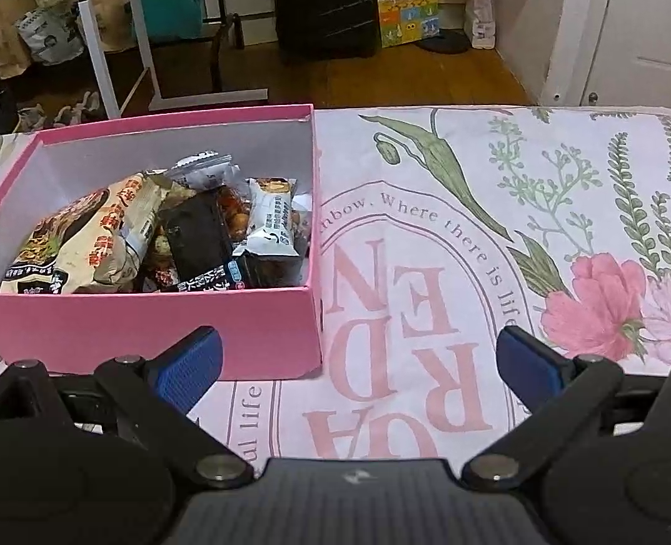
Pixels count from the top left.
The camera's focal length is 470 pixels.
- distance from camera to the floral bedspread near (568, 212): 433 millimetres
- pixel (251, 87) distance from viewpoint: 1456 millimetres
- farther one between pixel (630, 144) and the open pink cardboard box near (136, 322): Pixel (630, 144)
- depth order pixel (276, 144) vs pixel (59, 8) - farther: Pixel (59, 8)
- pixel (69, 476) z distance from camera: 55 millimetres
